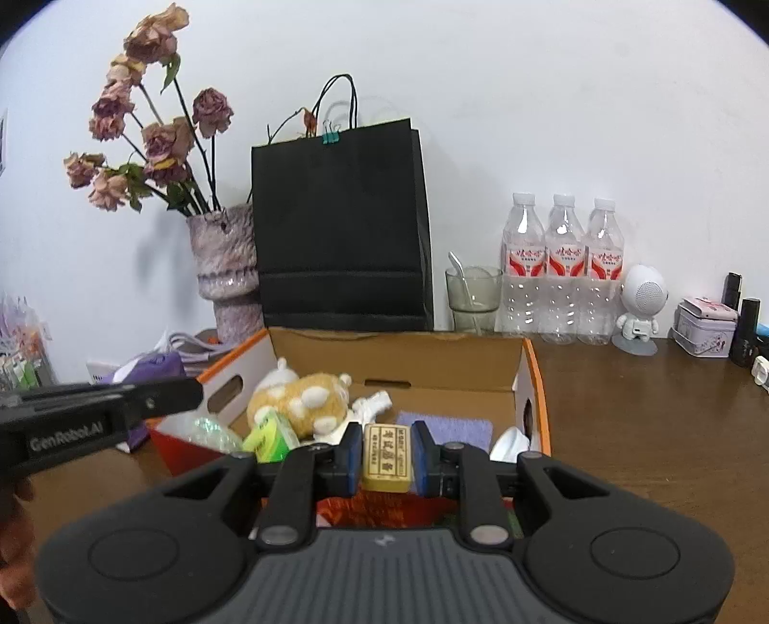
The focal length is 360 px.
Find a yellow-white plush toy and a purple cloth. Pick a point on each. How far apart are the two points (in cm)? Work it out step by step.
Yellow-white plush toy: at (313, 402), depth ≈ 31.3 cm
Purple cloth: at (474, 432), depth ≈ 33.3 cm
Gap across the image ≈ 15.4 cm
Depth gap = 33.3 - 31.3 = 2.0 cm
Straight-line distance = √(gap across the image² + depth gap²) = √(15.4² + 2.0²) = 15.5 cm
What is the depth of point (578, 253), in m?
0.444
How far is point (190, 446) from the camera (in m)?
0.246
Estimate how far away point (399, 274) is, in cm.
46.2
